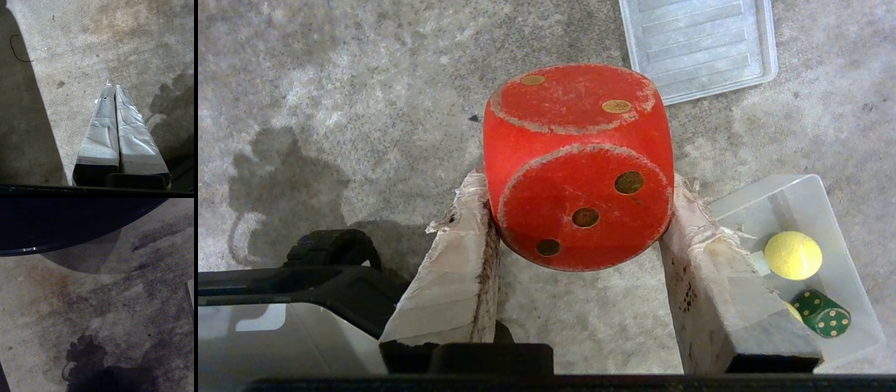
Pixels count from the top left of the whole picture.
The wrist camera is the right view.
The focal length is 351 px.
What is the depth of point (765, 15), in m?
0.44
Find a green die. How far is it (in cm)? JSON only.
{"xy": [821, 313], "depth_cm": 47.2}
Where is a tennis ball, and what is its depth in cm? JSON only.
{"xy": [792, 254], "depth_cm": 46.2}
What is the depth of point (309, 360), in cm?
30.2
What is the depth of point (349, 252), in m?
0.48
